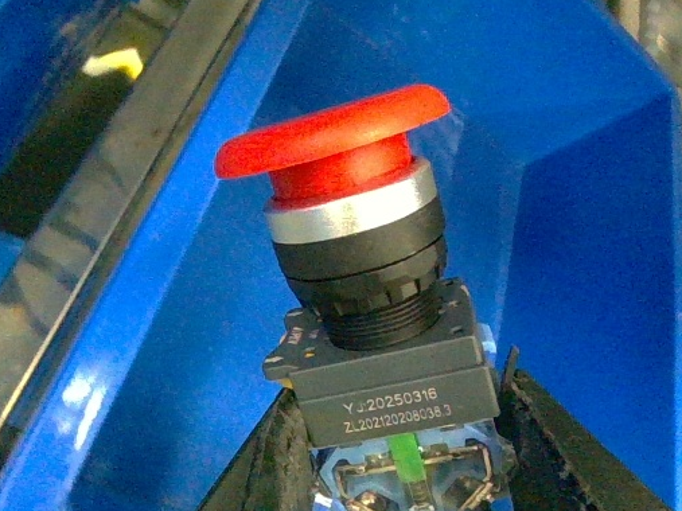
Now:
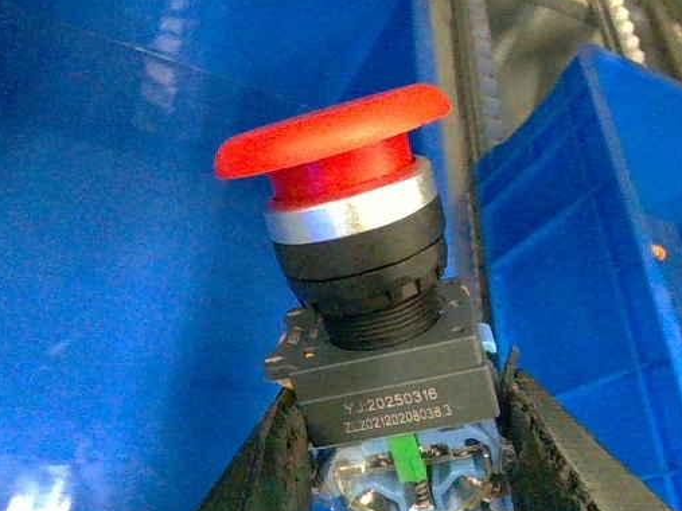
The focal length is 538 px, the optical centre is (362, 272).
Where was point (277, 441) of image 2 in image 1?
on the gripper
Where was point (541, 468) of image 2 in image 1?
on the gripper
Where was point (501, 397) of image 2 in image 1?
on the gripper
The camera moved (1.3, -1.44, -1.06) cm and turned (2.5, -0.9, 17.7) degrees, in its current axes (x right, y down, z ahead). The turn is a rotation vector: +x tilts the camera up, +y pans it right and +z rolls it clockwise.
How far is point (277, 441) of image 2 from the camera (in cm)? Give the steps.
Same point in image 1: it moves with the camera, so can't triangulate
Depth ≈ 7.9 cm
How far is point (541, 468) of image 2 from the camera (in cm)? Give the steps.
Same point in image 1: it moves with the camera, so can't triangulate
Depth ≈ 7.6 cm
